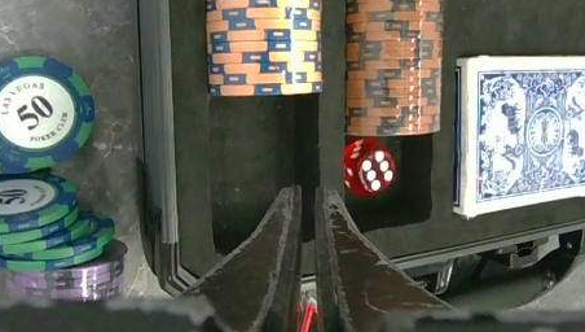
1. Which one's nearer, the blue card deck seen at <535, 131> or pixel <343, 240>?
pixel <343, 240>
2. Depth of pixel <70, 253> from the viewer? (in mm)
approximately 187 mm
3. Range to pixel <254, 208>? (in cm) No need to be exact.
approximately 22 cm
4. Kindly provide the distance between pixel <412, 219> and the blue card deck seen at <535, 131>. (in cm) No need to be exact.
approximately 7 cm
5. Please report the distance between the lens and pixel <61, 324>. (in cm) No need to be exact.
approximately 3 cm
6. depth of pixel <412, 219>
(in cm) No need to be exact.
approximately 23 cm
